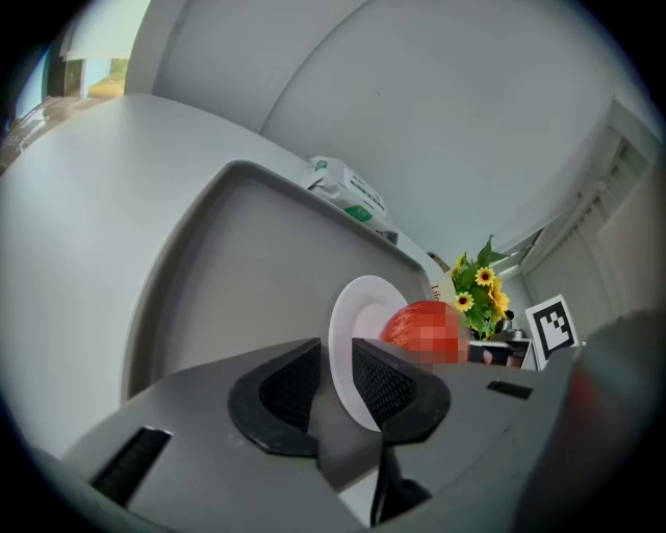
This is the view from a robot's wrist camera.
So which is further, the point at (246,282) or the plate at (342,338)? Answer in a sentence.
=> Between the point at (246,282) and the plate at (342,338), the object deeper in the scene is the plate at (342,338).
which one is more distant the point at (379,145) or the point at (254,292)
Answer in a sentence.
=> Between the point at (379,145) and the point at (254,292), the one lying at greater depth is the point at (379,145).
distance camera the point at (300,149)
Answer in a sentence.
=> The point at (300,149) is at a depth of 13.0 inches.
Check whether the distance from the camera to the point at (202,193) is below 7 inches.
=> yes
The point at (215,272): more than 1 inch from the lens or not?
=> yes
Please tell me the depth of the point at (354,259) as seen from the camera. Answer in a sentence.
=> The range from the camera to the point at (354,259) is 7.5 inches.
Using depth, how far is the plate at (342,338) from the point at (215,272)? Answer in a sentence.
=> The straight-line distance between the plate at (342,338) and the point at (215,272) is 4.2 inches.
